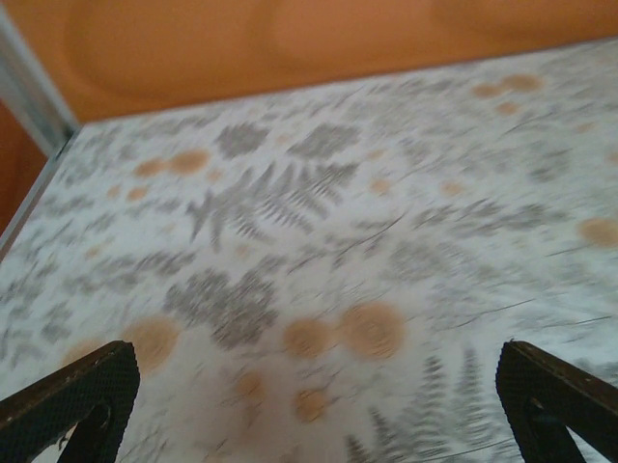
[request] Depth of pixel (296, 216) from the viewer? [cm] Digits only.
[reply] 30.6
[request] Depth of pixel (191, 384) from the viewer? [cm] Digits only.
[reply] 22.4
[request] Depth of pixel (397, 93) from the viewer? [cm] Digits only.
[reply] 41.4
